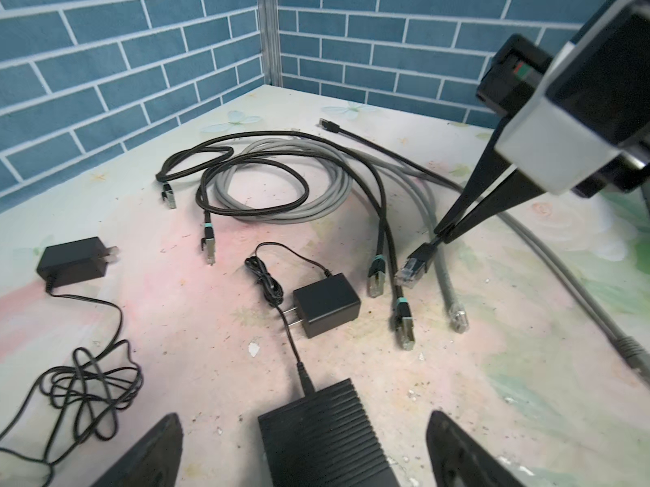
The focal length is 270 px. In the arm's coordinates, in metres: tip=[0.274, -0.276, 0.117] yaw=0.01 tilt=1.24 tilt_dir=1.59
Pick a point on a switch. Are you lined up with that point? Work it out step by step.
Switch: at (327, 439)
Spot straight below the gripper: (301, 473)
Offset right in the picture ≈ 0.016 m
Offset up in the picture ≈ 0.016 m
Picture right, in the arm's axes = (cos(yaw), sin(yaw)) = (cos(0.01), sin(0.01)) = (1.000, 0.010)
Picture up, in the arm's axes = (-sin(yaw), cos(yaw)) = (-0.010, 1.000)
Move = offset right × picture right + offset up × picture up = 0.016 × (1.000, 0.010) + 0.016 × (-0.010, 1.000) = (0.016, 0.016) m
New position = tip + move = (0.274, -0.276) + (0.016, 0.016) = (0.290, -0.260) m
Distance to move = √(0.016² + 0.016²) = 0.023 m
Lined up (within 0.02 m)? 0.023 ≥ 0.02, so no
